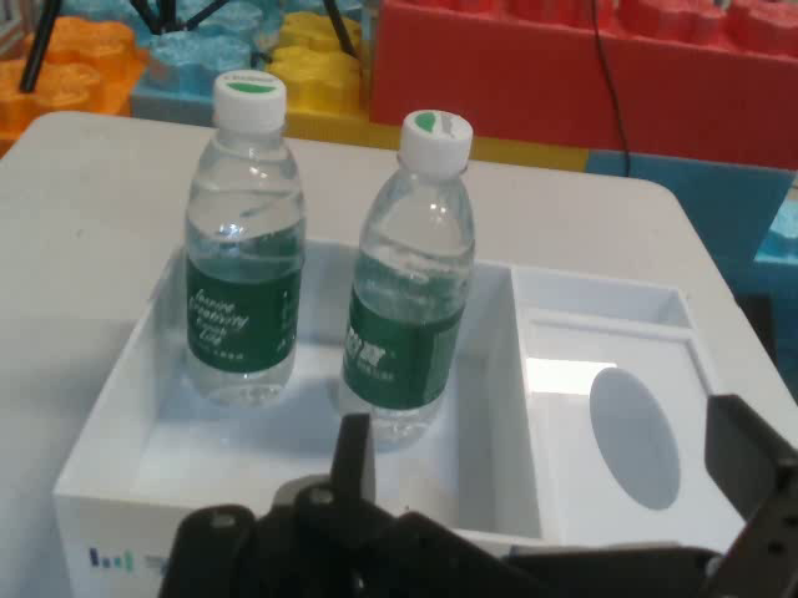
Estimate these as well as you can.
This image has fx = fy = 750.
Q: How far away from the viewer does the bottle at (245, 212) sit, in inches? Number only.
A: 14.0
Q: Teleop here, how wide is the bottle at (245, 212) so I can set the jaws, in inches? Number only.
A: 2.3
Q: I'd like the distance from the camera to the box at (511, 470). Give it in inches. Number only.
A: 14.7
